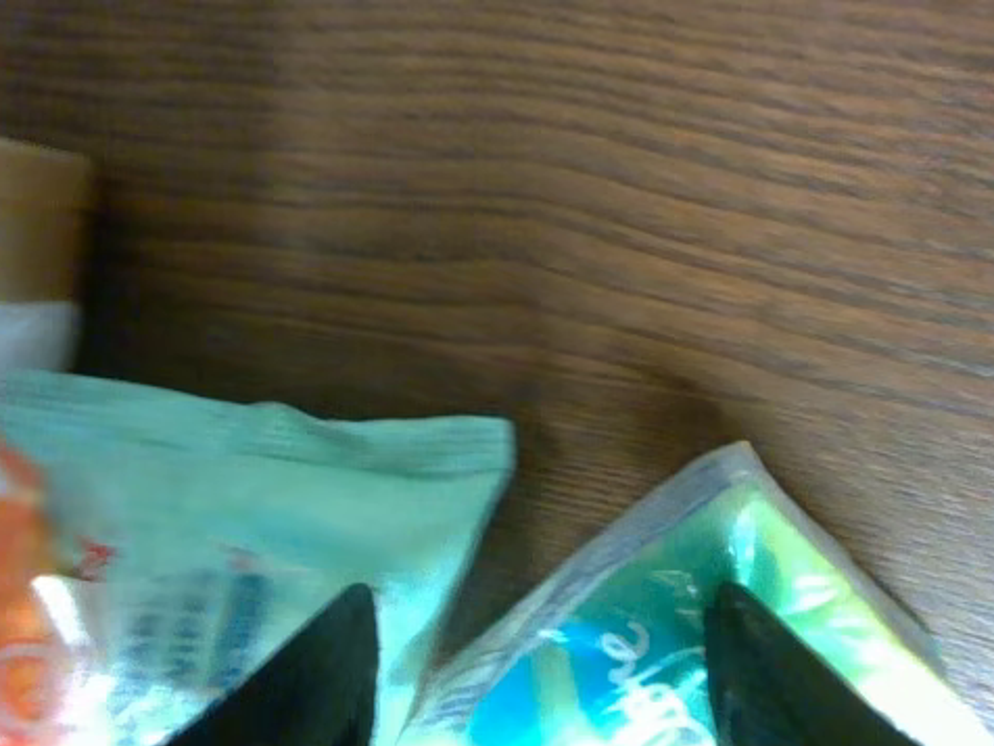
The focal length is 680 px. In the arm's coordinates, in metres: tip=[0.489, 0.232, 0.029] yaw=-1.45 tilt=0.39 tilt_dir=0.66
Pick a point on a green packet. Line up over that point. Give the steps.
Green packet: at (602, 648)
Going straight down, the gripper lands at: (543, 602)
Offset right in the picture ≈ 0.009 m
Offset up in the picture ≈ -0.005 m
Picture right, in the arm's axes = (cos(yaw), sin(yaw)) = (cos(-1.45), sin(-1.45)) = (0.121, -0.993)
Picture up, in the arm's axes = (-sin(yaw), cos(yaw)) = (0.993, 0.121)
Move = offset right × picture right + offset up × picture up = 0.009 × (0.121, -0.993) + (-0.005) × (0.993, 0.121) = (-0.004, -0.010) m
Target = tip + move = (0.489, 0.232) + (-0.004, -0.010) = (0.485, 0.222) m
Length of the move = √((-0.004)² + (-0.010)²) = 0.011 m
Already lined up (within 0.02 m)? 0.011 < 0.02, so yes
